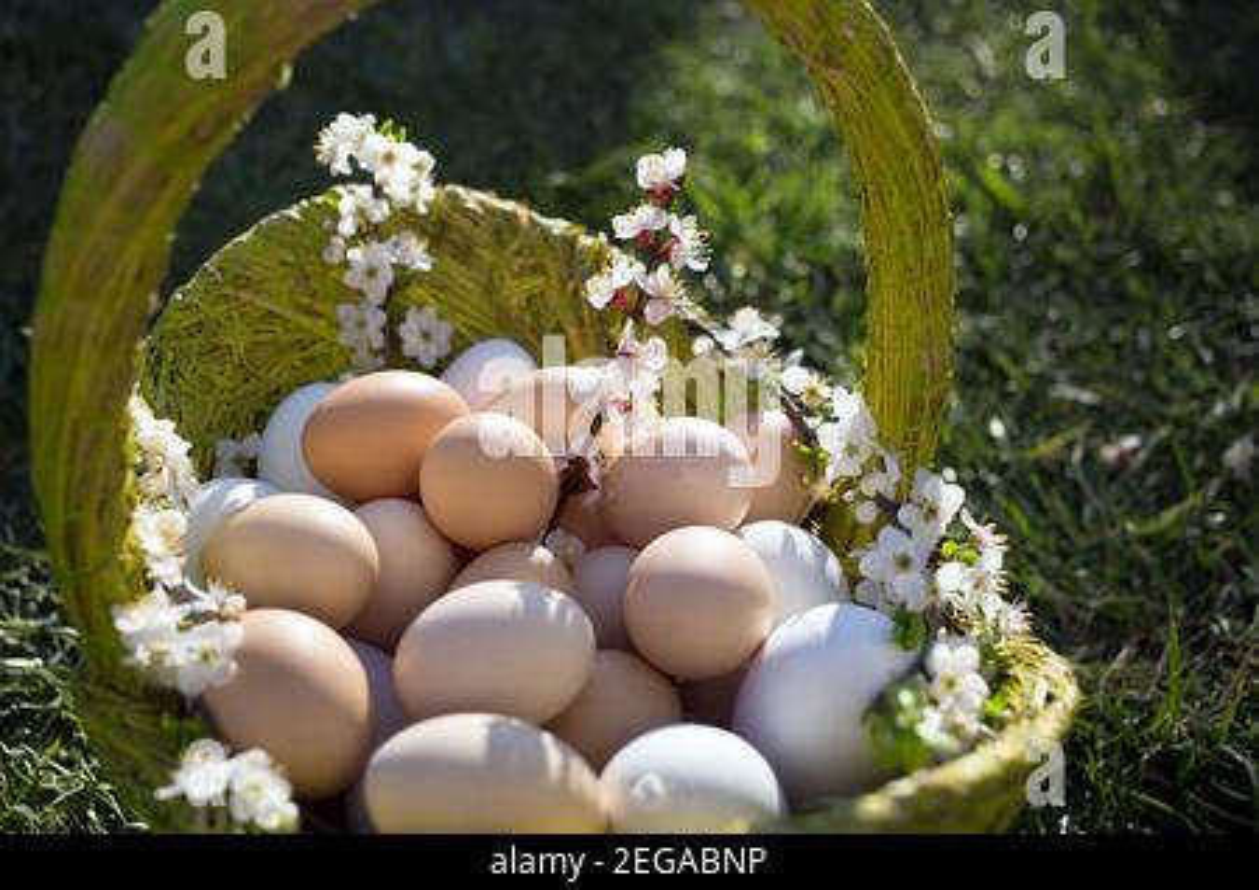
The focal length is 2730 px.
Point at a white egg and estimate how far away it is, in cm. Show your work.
Position in the image: (821, 698)
Edges: (790, 799), (849, 603)
Apparent size = sqrt((849 - 790)**2 + (799 - 603)**2) = 205 px
Real size ~ 5.2 cm
Distance = focal length * real size / apparent size = 2730 * 5.2 / 205 = 69.2 cm
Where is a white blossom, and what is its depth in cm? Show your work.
Position in the image: (233, 785)
Edges: (180, 765), (295, 807)
Apparent size = sqrt((295 - 180)**2 + (807 - 765)**2) = 122 px
Real size ~ 2.8 cm
Distance = focal length * real size / apparent size = 2730 * 2.8 / 122 = 62.7 cm
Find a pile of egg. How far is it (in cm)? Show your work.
Position in the image: (518, 631)
Edges: (188, 541), (882, 687)
Apparent size = sqrt((882 - 188)**2 + (687 - 541)**2) = 709 px
Real size ~ 18.4 cm
Distance = focal length * real size / apparent size = 2730 * 18.4 / 709 = 70.8 cm
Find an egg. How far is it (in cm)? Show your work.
Position in the image: (479, 779)
Edges: (367, 773), (597, 787)
Apparent size = sqrt((597 - 367)**2 + (787 - 773)**2) = 230 px
Real size ~ 5.4 cm
Distance = focal length * real size / apparent size = 2730 * 5.4 / 230 = 64.1 cm
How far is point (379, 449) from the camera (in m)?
0.764
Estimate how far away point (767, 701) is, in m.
0.696
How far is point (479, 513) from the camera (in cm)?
74.1
